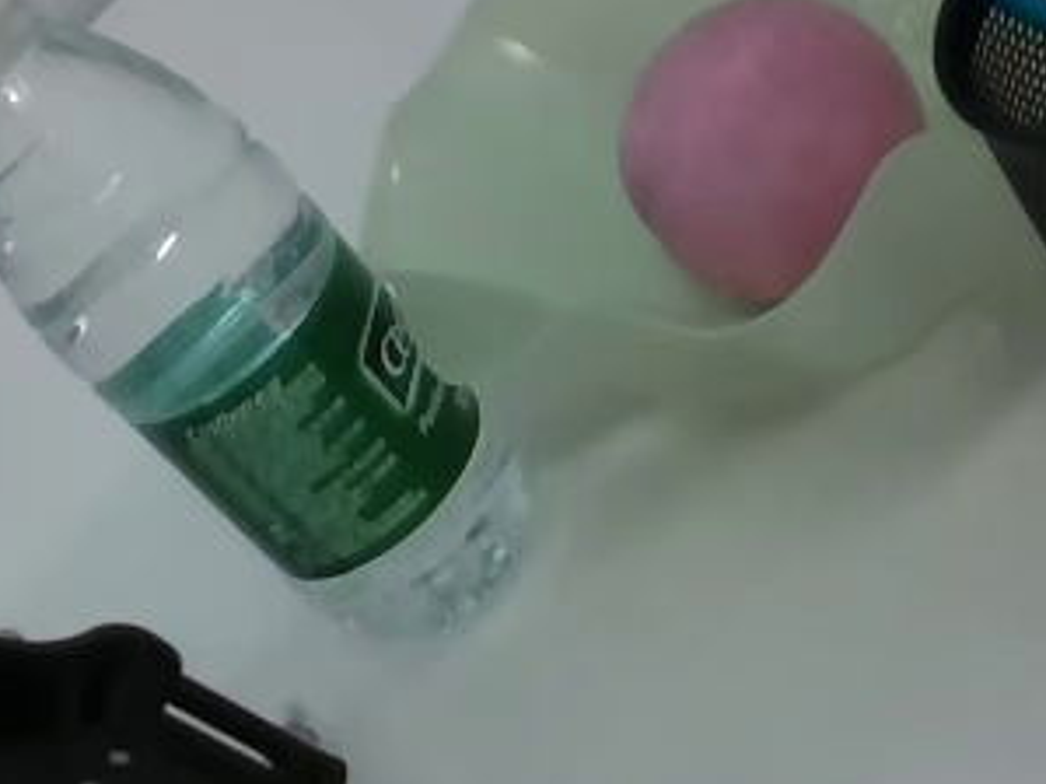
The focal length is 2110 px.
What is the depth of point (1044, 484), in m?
0.395
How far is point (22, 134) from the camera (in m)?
0.400
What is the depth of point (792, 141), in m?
0.432
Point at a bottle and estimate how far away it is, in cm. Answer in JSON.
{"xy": [159, 250], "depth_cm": 40.8}
